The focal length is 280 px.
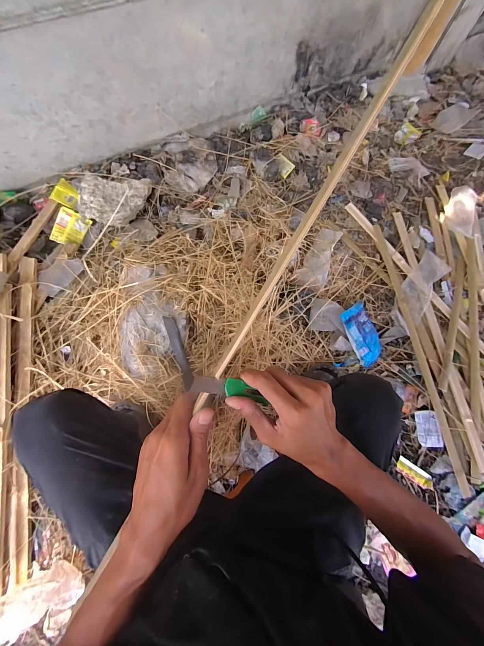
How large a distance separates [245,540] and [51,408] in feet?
1.249

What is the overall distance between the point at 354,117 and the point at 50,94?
3.737 feet

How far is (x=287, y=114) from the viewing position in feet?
3.877

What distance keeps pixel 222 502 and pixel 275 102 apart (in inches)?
55.77

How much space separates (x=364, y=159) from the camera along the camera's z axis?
1.199 meters

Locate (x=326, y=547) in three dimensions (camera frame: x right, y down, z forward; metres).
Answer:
(0.131, 0.348, 0.436)

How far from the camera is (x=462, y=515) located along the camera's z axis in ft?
2.640

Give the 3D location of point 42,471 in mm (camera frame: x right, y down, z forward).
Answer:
(-273, 203, 384)

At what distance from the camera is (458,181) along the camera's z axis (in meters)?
1.146

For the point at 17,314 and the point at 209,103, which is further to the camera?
the point at 209,103

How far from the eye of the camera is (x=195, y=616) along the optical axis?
0.273 m

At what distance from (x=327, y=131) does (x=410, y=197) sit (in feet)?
1.487

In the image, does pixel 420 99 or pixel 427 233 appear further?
pixel 420 99

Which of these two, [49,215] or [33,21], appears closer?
[33,21]

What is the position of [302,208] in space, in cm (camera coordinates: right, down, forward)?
(23.8, -44.9, 110.4)

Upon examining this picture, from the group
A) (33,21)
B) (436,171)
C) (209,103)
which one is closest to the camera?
(33,21)

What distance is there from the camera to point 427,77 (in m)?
1.314

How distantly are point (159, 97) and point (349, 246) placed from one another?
32.84 inches

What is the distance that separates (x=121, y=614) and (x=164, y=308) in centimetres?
65.7

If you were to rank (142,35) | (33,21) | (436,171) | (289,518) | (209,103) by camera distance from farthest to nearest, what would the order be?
(436,171), (209,103), (142,35), (33,21), (289,518)

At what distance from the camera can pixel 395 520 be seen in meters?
0.344

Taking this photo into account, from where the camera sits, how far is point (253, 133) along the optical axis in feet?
3.933

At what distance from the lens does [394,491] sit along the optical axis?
0.355 meters
